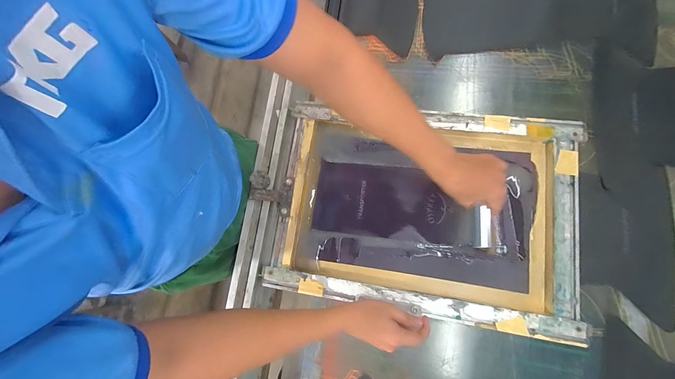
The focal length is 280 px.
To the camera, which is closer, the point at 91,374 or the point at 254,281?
the point at 91,374

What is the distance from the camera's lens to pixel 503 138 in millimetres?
566

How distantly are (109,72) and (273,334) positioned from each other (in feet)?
1.09

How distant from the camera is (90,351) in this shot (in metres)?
0.24

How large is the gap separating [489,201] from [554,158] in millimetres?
200

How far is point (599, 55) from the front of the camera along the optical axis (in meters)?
0.57

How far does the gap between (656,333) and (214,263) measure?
0.78m

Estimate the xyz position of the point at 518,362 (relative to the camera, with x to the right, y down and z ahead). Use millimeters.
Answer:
(312, 298, 490)

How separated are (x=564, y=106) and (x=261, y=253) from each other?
67.9cm

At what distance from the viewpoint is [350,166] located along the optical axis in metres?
0.61

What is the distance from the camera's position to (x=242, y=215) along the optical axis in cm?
58.6

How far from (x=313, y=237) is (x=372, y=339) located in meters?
0.22

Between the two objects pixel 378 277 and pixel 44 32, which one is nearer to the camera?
pixel 44 32

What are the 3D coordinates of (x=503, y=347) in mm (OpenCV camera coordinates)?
(290, 276, 498)

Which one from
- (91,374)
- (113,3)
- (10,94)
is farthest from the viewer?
(91,374)

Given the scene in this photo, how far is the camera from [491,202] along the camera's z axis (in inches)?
17.73

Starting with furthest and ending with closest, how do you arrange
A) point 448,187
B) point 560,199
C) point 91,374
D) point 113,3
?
1. point 560,199
2. point 448,187
3. point 91,374
4. point 113,3

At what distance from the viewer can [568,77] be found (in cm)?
57.8

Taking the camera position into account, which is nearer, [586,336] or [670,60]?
[586,336]

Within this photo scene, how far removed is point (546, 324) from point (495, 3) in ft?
2.24

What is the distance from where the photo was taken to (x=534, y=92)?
0.59 metres

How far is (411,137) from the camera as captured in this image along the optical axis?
0.38 m

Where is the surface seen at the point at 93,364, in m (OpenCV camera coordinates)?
(-0.205, 0.147, 0.240)
